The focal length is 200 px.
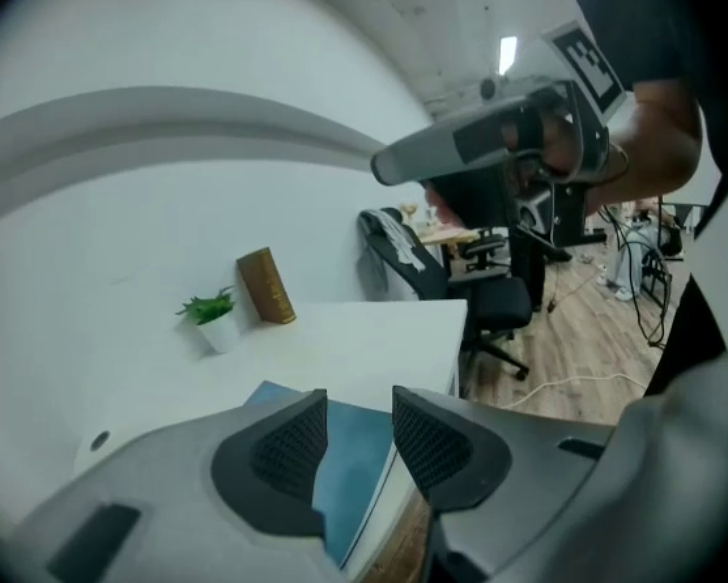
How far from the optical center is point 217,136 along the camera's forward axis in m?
0.471

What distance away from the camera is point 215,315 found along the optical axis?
1.436 feet

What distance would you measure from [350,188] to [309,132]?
395mm

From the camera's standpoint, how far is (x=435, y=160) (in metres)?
0.095

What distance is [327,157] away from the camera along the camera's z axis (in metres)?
0.929

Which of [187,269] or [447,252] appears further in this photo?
[447,252]

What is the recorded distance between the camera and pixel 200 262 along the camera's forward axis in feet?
1.535

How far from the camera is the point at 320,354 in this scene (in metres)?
0.369

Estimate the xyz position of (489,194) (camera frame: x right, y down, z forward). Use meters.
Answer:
(0.092, -0.071, 0.124)

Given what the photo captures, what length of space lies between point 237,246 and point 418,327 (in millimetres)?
590

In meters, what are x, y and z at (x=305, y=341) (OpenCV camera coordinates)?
(-0.132, 0.115, 0.428)

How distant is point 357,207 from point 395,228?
26.0 cm

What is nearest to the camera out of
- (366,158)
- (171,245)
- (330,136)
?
(171,245)

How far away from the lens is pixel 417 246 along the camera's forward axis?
1234 mm

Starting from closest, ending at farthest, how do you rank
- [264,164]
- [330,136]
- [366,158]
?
[264,164] < [330,136] < [366,158]

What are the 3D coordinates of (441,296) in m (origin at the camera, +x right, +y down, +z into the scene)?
(0.445, 0.026, 1.107)

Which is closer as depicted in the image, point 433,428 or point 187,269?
point 433,428

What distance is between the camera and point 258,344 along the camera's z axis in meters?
0.465

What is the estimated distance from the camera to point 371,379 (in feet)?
0.917

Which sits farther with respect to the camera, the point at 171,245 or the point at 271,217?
the point at 271,217

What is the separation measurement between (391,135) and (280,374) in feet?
5.581

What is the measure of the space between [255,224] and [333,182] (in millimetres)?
540

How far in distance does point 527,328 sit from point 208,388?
1.803 meters
